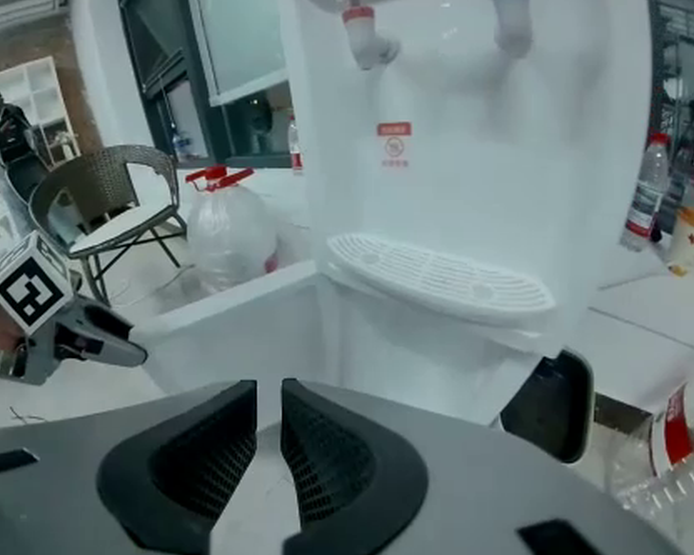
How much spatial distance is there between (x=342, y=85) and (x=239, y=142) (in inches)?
52.67

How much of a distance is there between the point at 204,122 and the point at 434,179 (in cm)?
139.1

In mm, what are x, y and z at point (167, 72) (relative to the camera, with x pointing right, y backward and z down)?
(-1051, -1013, -1312)

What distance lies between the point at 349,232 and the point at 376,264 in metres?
0.060

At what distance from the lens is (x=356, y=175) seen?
27.1 cm

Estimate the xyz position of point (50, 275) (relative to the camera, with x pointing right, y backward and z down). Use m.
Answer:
(-0.274, -0.135, 0.007)

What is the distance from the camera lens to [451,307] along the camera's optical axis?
23.3cm

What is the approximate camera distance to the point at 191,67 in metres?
0.879

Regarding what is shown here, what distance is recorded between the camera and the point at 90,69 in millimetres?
984

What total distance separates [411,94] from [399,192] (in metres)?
0.095

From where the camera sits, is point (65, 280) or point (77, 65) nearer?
point (65, 280)

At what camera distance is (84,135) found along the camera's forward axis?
1483 millimetres

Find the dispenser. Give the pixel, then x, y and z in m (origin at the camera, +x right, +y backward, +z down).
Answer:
[446, 77], at (0.092, -0.176, -0.160)

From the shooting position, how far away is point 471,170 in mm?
210

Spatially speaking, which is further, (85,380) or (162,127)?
(162,127)

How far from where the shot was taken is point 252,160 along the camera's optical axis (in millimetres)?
1161

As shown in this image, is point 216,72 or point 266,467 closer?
point 266,467

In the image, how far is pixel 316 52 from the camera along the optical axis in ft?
0.621
